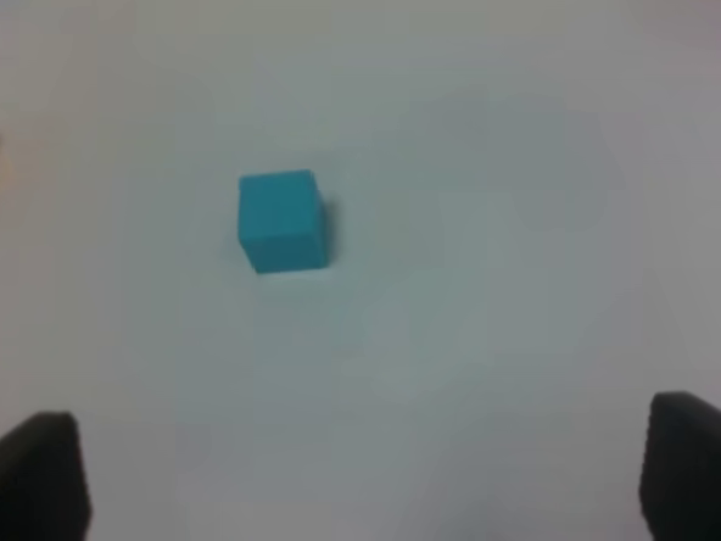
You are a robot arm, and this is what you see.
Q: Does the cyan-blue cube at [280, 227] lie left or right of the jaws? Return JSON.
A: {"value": "left"}
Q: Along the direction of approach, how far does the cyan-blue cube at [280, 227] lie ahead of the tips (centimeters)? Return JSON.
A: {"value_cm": 25.1}
